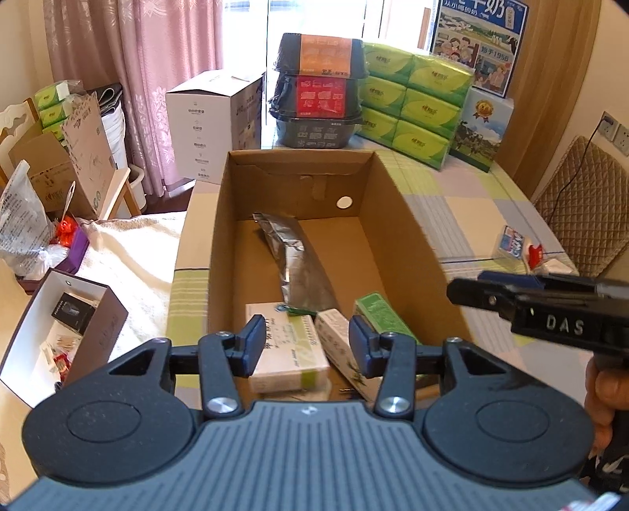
the table at (472, 204) camera distance: 22.2 in
lens-to-point at (427, 427) distance: 2.0 in
closer to viewer the point at (137, 295) vs the point at (339, 227): The point at (339, 227)
the point at (181, 215) distance from viewpoint: 33.6 in
straight-line distance the table at (472, 204) to the point at (181, 215): 31.7 in
farther item, the point at (68, 226) vs the point at (414, 201): The point at (68, 226)
